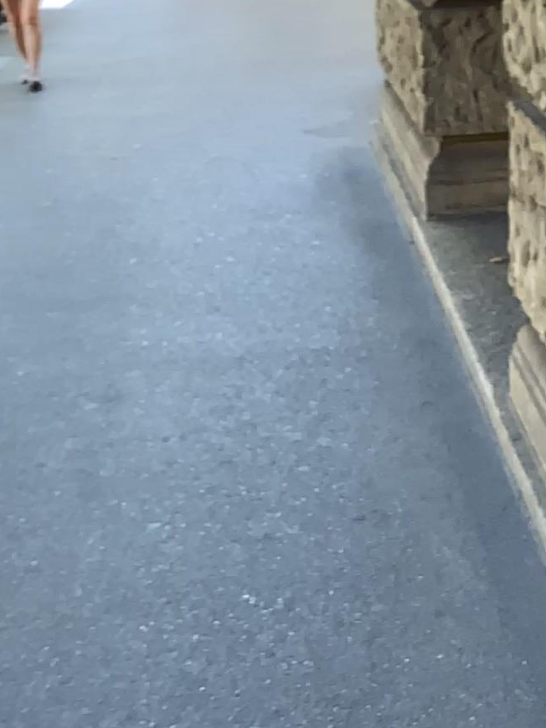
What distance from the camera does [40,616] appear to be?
2.70m

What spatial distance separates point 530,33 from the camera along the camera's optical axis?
8.41 feet

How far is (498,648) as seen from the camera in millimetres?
2399

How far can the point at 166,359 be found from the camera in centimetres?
395

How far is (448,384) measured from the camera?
357cm

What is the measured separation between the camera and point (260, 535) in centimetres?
290

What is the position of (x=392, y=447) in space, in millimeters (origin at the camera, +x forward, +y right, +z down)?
(3231, 285, 199)

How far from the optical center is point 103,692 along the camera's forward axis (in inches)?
96.1

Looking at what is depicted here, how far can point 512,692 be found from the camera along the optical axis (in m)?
2.27

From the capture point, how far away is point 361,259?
15.3 feet
